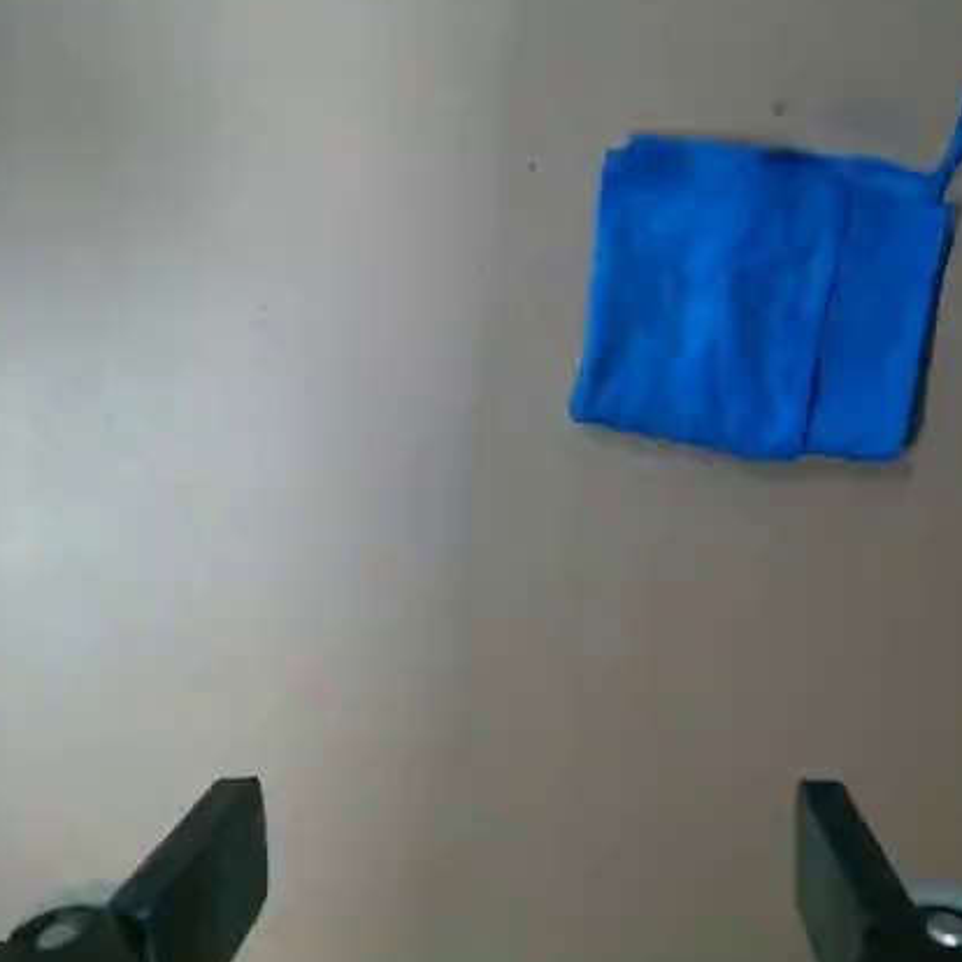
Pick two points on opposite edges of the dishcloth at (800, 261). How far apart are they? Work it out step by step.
Physical span ≈ 17.4 cm
Edges: (595, 237), (941, 279)
Apparent span = √((941 − 595)² + (279 − 237)²) = 349 px
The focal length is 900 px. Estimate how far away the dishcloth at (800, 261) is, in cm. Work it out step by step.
Depth = focal length × physical span ÷ apparent span = 900 × 17.4 ÷ 349 = 44.9 cm
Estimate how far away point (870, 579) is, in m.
0.496
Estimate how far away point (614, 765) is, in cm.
53.0
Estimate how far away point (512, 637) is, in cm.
50.9
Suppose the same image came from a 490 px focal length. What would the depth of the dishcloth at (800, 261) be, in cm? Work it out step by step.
Depth = focal length × physical span ÷ apparent span = 490 × 17.4 ÷ 349 = 24.4 cm
